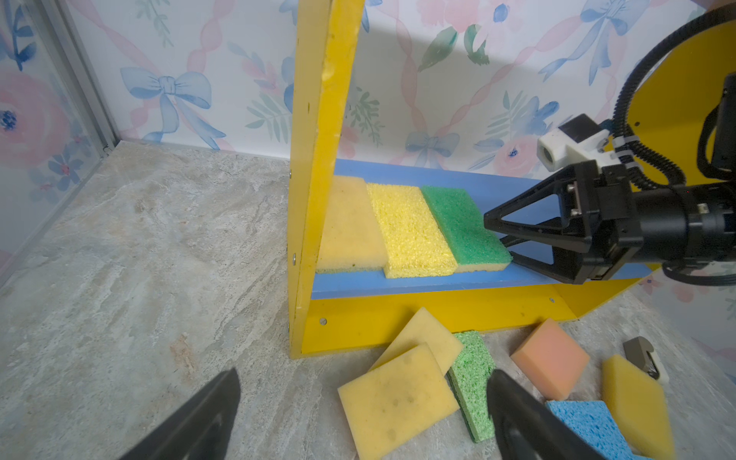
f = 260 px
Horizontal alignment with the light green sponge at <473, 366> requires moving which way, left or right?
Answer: Right
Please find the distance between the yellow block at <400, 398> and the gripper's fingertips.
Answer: 22.1 cm
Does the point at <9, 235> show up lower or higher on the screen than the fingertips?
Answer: Higher
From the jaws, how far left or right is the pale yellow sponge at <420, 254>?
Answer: 6.1 cm to the right
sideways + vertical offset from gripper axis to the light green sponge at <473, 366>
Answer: 15.5 cm to the right, 21.5 cm down
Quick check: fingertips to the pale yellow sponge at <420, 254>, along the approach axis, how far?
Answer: 16.0 cm
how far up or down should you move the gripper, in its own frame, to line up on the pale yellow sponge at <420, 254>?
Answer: 4.3 cm down
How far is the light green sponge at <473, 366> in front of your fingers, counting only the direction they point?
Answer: 17.4 cm
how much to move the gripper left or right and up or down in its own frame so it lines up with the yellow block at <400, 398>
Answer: 4.4 cm to the right, 18.4 cm down
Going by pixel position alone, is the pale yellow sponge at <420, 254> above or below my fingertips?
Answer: Above
